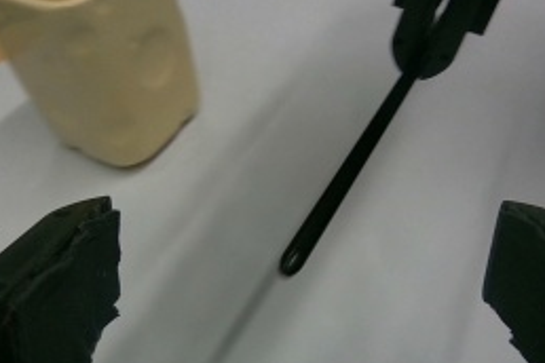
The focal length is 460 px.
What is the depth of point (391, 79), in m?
0.325
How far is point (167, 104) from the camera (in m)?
0.277
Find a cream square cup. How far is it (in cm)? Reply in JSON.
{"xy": [81, 13], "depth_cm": 20.4}
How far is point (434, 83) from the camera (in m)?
0.318
